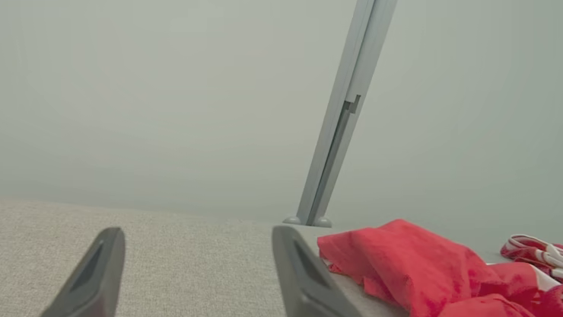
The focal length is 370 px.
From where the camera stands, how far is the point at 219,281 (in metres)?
0.322

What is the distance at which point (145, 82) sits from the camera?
1.980ft

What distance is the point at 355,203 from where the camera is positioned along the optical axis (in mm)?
814

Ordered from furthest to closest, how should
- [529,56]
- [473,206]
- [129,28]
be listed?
1. [473,206]
2. [529,56]
3. [129,28]

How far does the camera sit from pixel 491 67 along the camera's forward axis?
767 mm

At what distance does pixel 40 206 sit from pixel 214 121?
334 mm

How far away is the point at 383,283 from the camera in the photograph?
0.352 m

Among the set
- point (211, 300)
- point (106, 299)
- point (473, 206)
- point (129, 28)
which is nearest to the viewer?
point (106, 299)

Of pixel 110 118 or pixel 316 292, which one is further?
pixel 110 118

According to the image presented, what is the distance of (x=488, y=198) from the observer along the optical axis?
2.867 ft

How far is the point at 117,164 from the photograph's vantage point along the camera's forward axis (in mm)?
638

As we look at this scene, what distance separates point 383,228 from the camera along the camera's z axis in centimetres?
37.2

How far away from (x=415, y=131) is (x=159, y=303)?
0.631m

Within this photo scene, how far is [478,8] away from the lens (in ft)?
2.368

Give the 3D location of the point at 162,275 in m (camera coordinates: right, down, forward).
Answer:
(-0.103, 0.103, 0.312)

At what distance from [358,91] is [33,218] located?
0.570 meters

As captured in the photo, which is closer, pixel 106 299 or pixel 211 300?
pixel 106 299

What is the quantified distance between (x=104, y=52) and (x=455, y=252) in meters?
0.539

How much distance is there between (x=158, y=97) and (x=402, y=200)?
534mm

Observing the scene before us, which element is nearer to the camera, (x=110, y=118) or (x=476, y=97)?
(x=110, y=118)

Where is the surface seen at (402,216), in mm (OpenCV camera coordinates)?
(249, 123, 846)

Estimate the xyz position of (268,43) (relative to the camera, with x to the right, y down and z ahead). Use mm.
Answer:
(-22, -187, 640)

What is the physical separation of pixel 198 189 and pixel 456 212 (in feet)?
1.811
